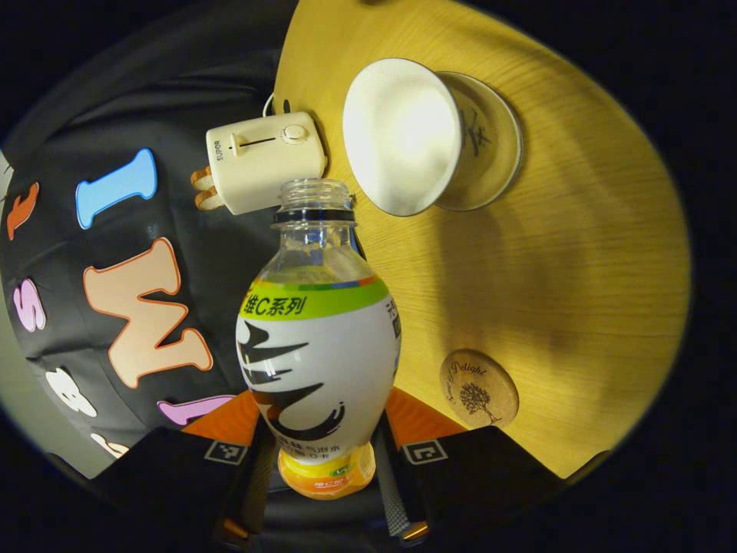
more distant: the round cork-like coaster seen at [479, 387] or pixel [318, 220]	the round cork-like coaster seen at [479, 387]
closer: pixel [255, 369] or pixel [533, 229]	pixel [255, 369]
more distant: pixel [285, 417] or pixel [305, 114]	pixel [305, 114]
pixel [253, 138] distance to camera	10.5 inches
